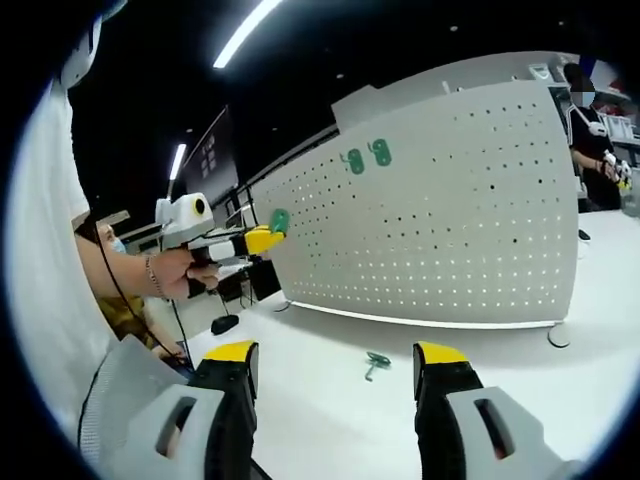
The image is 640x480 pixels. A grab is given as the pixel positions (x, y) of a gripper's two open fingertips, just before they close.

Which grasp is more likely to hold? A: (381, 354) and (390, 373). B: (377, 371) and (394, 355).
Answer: B

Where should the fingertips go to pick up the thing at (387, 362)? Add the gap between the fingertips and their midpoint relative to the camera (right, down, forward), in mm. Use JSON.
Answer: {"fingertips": [[364, 367], [386, 353]], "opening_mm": 45, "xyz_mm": [70, 183, 299]}

